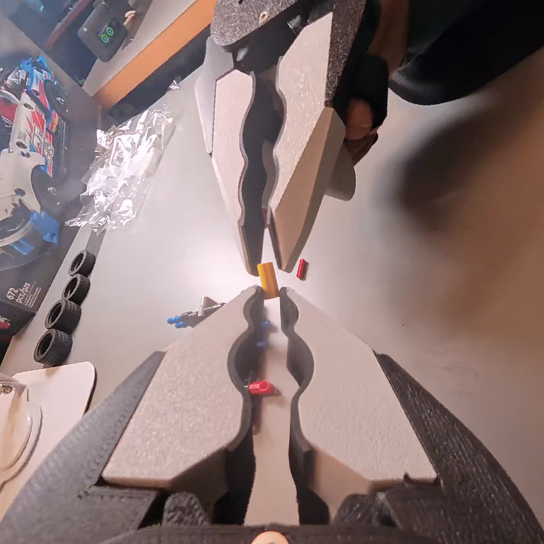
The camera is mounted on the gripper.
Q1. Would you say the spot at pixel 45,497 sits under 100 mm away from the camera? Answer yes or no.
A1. yes

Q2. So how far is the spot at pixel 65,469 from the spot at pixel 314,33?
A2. approx. 175 mm

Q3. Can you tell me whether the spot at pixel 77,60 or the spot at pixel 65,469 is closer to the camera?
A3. the spot at pixel 65,469

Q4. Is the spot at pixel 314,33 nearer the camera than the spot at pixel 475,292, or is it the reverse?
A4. the spot at pixel 314,33

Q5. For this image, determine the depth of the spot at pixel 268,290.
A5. approx. 146 mm

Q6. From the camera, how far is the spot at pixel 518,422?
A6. approx. 141 mm

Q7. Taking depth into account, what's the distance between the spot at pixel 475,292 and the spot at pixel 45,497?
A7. approx. 198 mm

